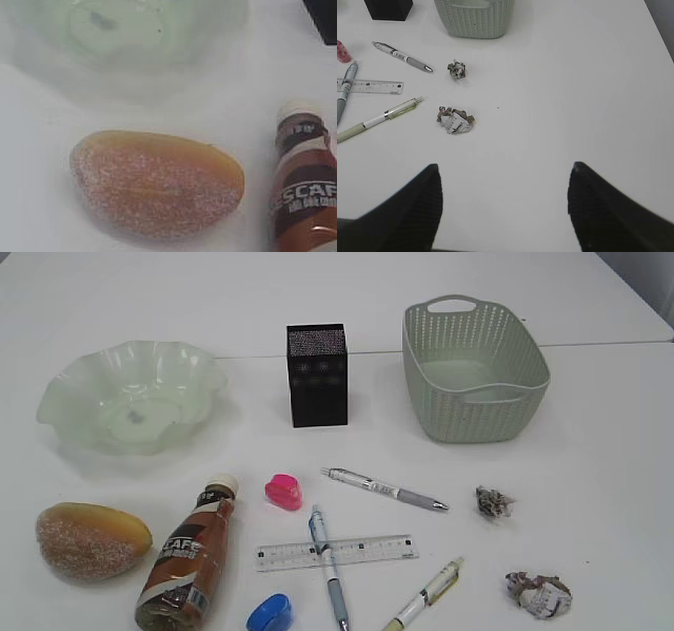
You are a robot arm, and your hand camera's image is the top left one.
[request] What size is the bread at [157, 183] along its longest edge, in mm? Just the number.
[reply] 113
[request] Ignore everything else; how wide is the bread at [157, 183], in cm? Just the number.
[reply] 6.9
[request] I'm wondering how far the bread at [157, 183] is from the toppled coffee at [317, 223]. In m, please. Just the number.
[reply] 0.098
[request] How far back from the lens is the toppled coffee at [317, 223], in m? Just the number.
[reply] 0.382
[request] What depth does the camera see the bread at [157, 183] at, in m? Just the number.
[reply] 0.389
